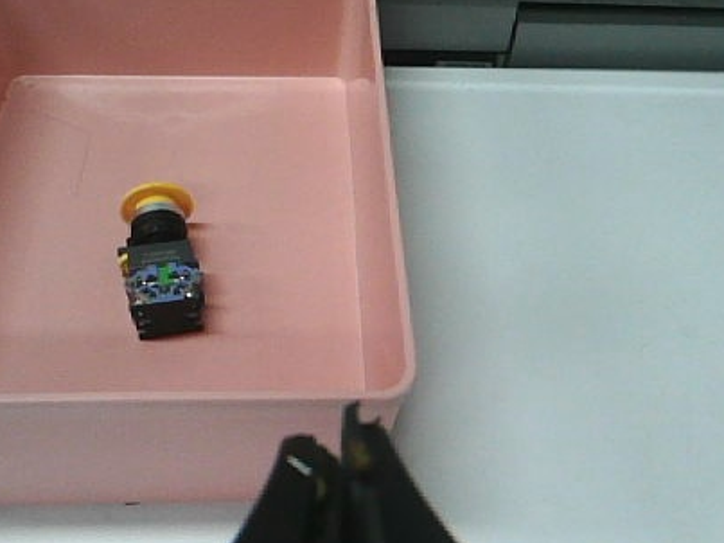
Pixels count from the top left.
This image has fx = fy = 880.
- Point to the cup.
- I can't see the cup here.
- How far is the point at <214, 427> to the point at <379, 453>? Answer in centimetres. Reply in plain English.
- Going straight from the point at <214, 427> to the point at <379, 453> covers 23.7 centimetres.
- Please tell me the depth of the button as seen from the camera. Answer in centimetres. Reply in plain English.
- The depth at the button is 43.7 centimetres.
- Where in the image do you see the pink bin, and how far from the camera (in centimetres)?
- <92, 452>, 34.4 centimetres
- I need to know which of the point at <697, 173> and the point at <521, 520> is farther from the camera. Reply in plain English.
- Looking at the point at <697, 173> and the point at <521, 520>, the one further back is the point at <697, 173>.
